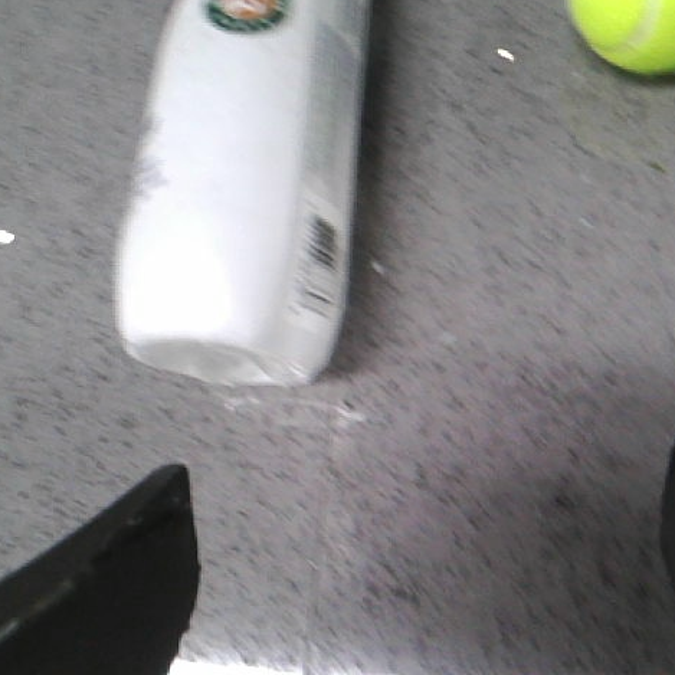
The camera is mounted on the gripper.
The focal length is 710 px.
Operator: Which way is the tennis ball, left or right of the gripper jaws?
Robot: The tennis ball? right.
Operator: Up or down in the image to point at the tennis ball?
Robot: Head up to aim at the tennis ball.
